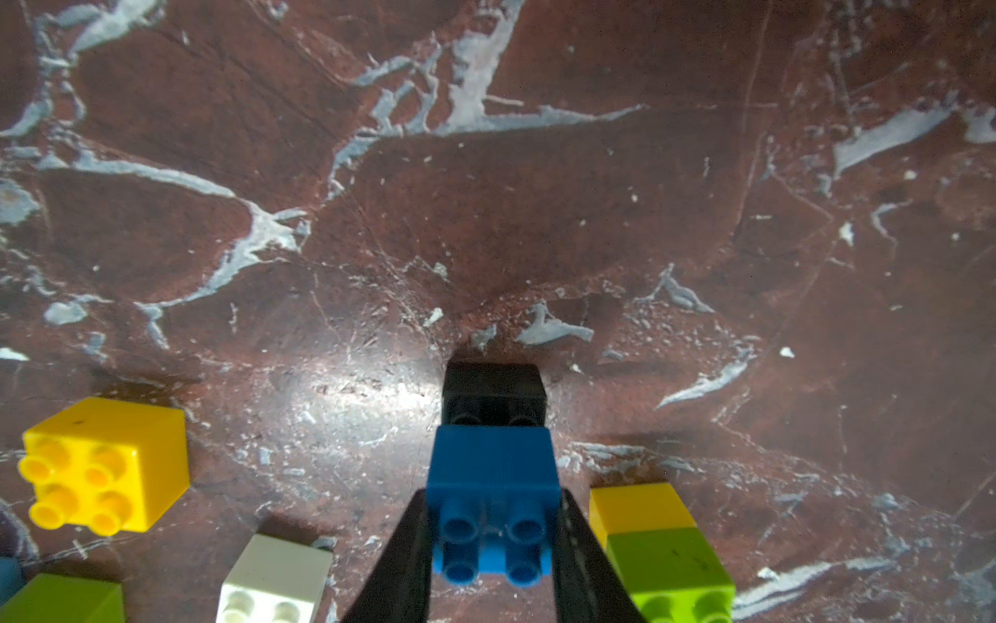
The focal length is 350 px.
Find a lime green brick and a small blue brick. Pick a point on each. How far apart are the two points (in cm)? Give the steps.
Lime green brick: at (679, 587), depth ≈ 10.5 cm
Small blue brick: at (493, 491), depth ≈ 8.3 cm
Gap in the image plane ≈ 6.8 cm
Depth gap = 10.5 − 8.3 = 2.2 cm
Straight-line distance = √(gap in the image plane² + depth gap²) = √(6.8² + 2.2²) = 7.1 cm
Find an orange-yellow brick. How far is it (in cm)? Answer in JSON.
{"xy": [101, 463], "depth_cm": 10.5}
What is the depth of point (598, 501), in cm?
13.4
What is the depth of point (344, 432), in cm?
12.8
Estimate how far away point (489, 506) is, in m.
0.08
